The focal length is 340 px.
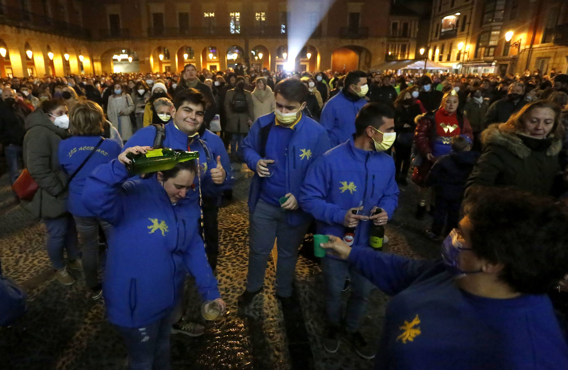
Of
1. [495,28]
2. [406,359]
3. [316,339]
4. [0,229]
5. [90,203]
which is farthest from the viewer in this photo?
[495,28]

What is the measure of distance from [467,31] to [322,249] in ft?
132

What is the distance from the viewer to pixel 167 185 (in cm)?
183

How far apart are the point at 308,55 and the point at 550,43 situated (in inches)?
869

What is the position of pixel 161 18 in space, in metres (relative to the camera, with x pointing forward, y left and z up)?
(38.28, 13.91, 18.93)

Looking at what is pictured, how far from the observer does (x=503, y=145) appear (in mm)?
2719

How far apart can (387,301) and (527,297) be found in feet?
7.95

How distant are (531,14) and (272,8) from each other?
2460 cm

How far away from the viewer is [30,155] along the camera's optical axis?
294cm

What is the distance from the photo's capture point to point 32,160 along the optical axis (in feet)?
9.64

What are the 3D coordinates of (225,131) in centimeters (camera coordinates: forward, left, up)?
(801, 140, 127)

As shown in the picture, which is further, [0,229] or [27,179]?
[0,229]

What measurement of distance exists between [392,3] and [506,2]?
1810cm

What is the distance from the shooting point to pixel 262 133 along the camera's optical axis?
115 inches

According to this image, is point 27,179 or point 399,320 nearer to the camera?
point 399,320

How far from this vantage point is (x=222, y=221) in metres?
4.93

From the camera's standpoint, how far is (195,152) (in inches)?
73.3

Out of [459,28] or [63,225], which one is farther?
[459,28]

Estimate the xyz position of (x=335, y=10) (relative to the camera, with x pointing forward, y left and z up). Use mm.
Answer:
(37656, -5745, 19543)

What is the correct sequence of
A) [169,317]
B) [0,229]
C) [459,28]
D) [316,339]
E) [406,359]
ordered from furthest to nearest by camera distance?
[459,28], [0,229], [316,339], [169,317], [406,359]

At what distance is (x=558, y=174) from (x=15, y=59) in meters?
32.5

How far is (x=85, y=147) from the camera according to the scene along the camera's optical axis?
2.87 meters

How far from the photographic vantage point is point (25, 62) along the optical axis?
25656 mm
